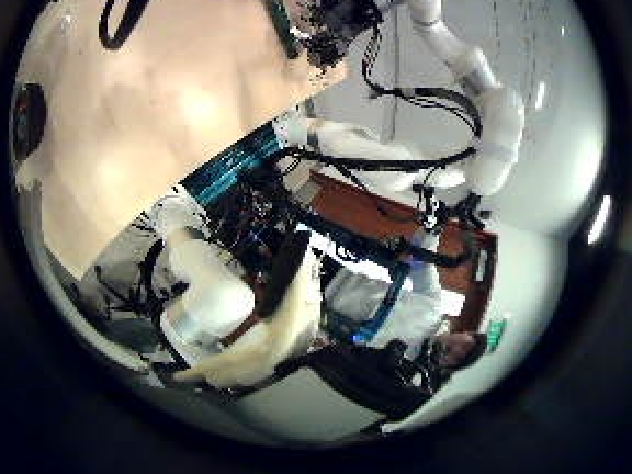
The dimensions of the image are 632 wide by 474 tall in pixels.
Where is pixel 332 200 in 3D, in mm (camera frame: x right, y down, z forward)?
(179, -379, 1815)

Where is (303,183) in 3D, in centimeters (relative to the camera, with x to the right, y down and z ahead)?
(-14.0, -60.5, 188.6)

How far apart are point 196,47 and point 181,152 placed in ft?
0.738

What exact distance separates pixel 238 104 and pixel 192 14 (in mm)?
236

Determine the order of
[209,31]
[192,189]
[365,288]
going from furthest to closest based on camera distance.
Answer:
[365,288] → [192,189] → [209,31]

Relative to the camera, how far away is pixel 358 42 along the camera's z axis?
0.515 m

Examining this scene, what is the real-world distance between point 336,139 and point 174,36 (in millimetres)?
432

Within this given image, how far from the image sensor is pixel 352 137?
33.7 centimetres

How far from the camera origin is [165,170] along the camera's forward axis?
254mm

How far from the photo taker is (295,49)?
236 millimetres

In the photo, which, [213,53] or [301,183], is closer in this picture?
[213,53]

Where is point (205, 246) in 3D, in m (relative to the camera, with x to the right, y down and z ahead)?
(-0.205, 0.039, 0.301)

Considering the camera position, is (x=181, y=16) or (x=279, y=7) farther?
(x=279, y=7)

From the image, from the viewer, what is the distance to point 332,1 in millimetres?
90

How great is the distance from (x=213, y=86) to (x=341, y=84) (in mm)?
1122

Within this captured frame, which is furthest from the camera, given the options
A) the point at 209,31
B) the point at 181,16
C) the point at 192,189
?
the point at 192,189

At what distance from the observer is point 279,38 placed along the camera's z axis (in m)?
0.201

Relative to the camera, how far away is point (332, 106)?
1078mm

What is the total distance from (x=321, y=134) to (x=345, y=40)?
0.869 ft

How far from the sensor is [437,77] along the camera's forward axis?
511 mm

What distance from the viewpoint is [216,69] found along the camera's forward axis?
17.8 centimetres

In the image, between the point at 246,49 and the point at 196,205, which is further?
the point at 196,205

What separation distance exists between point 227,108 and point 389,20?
1.068 meters
